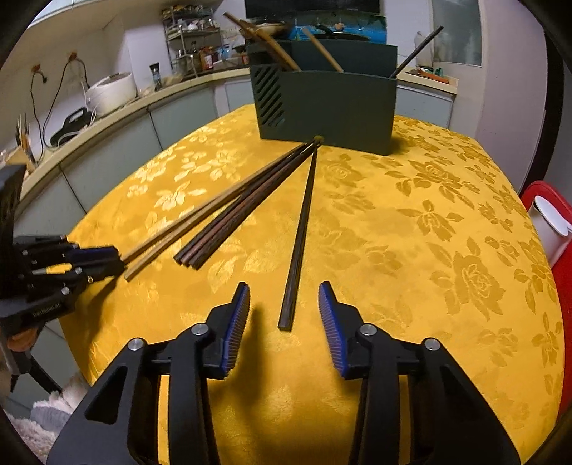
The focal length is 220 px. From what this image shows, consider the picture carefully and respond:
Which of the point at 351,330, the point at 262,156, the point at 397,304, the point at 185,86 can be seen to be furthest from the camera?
the point at 185,86

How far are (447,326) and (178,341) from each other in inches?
6.28

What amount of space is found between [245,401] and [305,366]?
0.134 ft

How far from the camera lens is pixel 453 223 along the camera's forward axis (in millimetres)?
176

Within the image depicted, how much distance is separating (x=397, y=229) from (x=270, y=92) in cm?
25.7

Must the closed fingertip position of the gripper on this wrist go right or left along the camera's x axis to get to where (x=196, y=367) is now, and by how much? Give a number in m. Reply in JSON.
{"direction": "left", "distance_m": 0.030}

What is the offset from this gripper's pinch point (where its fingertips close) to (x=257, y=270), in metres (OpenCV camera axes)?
(-0.020, -0.010, 0.032)

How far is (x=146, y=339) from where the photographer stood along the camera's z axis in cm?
12.2

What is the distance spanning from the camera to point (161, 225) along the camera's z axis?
0.209 meters

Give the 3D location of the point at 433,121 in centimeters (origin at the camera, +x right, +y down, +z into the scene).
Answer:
(66.3, -50.5, 71.6)

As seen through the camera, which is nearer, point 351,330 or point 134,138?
point 351,330

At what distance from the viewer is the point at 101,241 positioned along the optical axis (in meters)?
0.202

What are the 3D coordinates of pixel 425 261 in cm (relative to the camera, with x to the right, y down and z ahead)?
(11.4, 2.1, 15.0)

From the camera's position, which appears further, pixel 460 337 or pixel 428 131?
pixel 428 131

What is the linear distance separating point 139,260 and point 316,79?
29.6 cm

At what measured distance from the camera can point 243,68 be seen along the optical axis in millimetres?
888

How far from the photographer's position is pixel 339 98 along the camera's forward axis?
245 millimetres

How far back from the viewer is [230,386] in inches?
4.05

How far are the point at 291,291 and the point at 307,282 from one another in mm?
15

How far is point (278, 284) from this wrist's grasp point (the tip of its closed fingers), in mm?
22

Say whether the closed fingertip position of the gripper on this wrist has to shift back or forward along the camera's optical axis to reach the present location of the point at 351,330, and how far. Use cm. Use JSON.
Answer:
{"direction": "back", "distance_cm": 5.0}

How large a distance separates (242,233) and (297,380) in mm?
127

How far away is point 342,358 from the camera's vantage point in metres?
0.067

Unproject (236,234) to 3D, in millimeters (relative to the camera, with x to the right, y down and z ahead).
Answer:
(-42, 0, 189)

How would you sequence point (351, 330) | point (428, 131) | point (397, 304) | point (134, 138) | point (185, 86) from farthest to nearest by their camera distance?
1. point (185, 86)
2. point (134, 138)
3. point (428, 131)
4. point (397, 304)
5. point (351, 330)

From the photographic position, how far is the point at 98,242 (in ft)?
0.657

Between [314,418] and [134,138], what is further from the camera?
[134,138]
